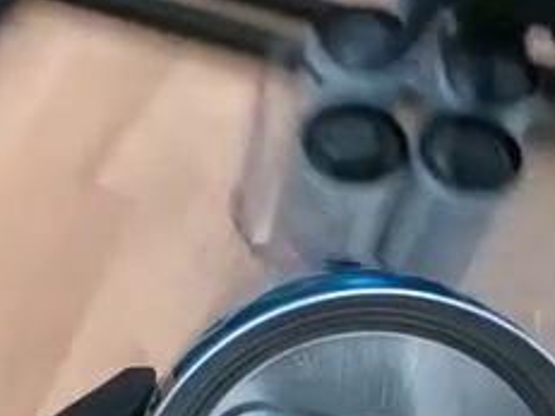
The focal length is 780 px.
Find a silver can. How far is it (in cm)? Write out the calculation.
Pixel: (344, 179)
Endpoints: (288, 173), (396, 198)
Apparent size = sqrt((396 - 288)**2 + (198 - 173)**2) = 111 px
Real size ~ 5.7 cm
Distance from the camera = focal length * real size / apparent size = 780 * 5.7 / 111 = 40.1 cm
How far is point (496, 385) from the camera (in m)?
0.078
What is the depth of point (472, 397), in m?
0.078
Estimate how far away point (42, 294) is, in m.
0.492
